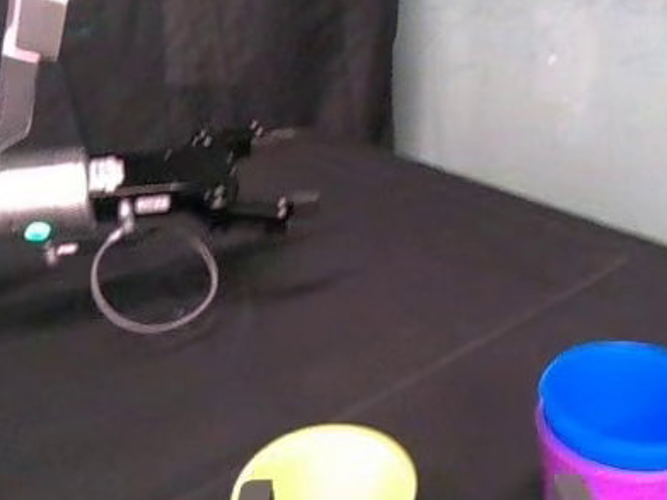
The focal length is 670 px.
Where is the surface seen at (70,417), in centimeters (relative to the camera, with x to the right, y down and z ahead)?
(-16.0, 10.3, 41.2)

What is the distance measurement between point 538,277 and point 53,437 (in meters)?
0.354

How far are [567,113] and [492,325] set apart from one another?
1.829 feet

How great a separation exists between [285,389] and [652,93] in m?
0.626

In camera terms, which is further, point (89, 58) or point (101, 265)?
point (89, 58)

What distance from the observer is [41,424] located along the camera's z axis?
410 millimetres

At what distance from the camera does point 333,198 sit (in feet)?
2.299

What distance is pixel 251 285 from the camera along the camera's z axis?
0.546 m

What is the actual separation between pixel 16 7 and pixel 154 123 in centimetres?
53.6

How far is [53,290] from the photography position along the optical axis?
571 millimetres

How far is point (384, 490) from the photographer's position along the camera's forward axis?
0.240m

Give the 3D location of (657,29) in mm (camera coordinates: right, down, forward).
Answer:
(375, -254, 770)

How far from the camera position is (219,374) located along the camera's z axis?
1.437 ft

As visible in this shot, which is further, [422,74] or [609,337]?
[422,74]

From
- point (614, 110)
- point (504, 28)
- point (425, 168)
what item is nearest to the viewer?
point (425, 168)

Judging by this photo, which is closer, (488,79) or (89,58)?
(89,58)

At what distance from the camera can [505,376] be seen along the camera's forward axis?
1.325 feet

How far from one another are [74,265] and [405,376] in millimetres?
347

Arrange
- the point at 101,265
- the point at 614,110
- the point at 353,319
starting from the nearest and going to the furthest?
the point at 353,319 < the point at 101,265 < the point at 614,110

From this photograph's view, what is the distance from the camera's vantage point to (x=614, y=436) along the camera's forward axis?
0.920ft

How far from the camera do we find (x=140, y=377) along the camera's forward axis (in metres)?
0.443

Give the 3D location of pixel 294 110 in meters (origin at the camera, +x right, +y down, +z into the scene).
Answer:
(-0.055, -0.200, 0.989)

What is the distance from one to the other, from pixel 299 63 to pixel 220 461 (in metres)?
0.713
